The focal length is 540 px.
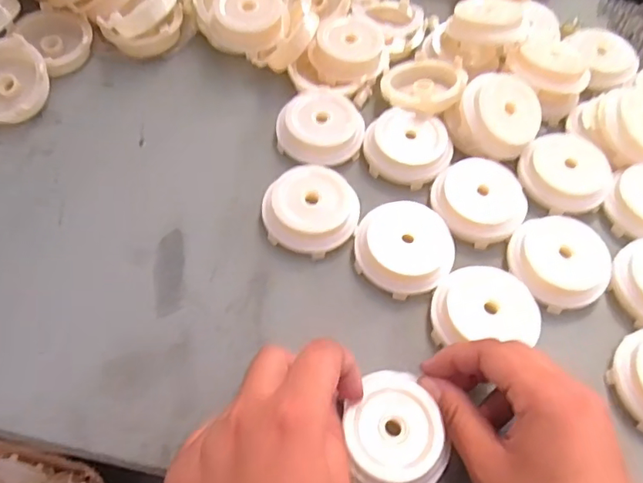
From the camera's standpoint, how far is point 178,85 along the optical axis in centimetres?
38.7

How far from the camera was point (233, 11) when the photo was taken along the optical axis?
0.376 metres

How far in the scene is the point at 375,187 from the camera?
354 mm

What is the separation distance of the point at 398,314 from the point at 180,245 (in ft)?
0.442

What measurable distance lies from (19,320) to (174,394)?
0.097 meters

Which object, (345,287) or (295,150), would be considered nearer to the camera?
(345,287)

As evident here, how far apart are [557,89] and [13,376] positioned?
38.0 centimetres

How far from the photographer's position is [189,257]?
12.46 inches

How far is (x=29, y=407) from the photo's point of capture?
0.268 metres

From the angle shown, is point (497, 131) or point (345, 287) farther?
point (497, 131)

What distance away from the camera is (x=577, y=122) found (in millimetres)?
375

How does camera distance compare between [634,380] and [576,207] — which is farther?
[576,207]

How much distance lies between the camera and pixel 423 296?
1.020 ft

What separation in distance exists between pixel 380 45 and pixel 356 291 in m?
0.187

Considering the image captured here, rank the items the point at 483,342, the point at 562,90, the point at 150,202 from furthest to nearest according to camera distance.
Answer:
the point at 562,90, the point at 150,202, the point at 483,342

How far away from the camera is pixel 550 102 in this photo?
380mm

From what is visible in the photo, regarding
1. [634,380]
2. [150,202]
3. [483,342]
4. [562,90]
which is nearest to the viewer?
[483,342]

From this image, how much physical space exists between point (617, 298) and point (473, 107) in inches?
5.75

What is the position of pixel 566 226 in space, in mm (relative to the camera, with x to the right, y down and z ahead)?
(149, -9, 327)

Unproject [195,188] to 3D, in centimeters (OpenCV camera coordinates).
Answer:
(-8.0, -3.4, 34.2)

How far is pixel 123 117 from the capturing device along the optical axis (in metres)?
0.365

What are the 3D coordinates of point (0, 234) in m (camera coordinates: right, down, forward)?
(-0.189, -0.004, 0.317)
